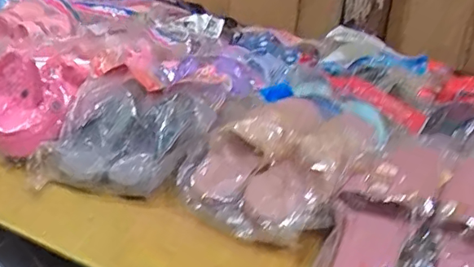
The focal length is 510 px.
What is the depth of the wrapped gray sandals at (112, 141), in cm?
70.9
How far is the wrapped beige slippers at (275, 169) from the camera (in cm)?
67.1
